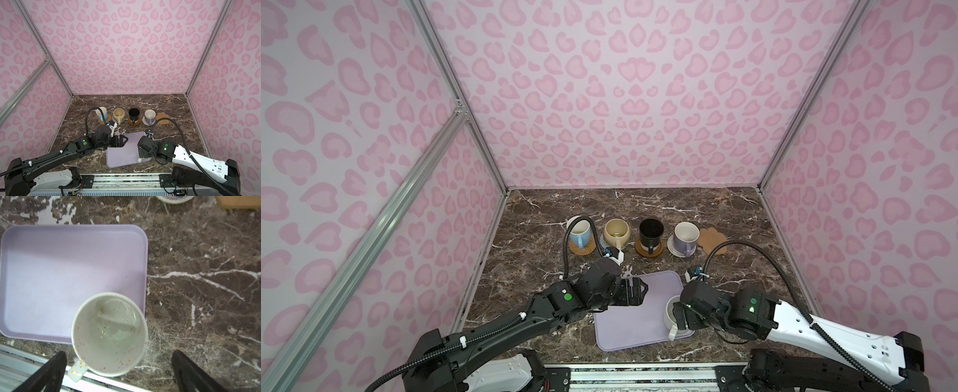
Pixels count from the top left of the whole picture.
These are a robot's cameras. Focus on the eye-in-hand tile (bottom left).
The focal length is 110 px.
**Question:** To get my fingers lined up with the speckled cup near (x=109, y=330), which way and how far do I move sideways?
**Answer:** 0.016 metres to the left.

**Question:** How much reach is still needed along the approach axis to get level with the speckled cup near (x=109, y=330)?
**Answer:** Around 0.100 metres.

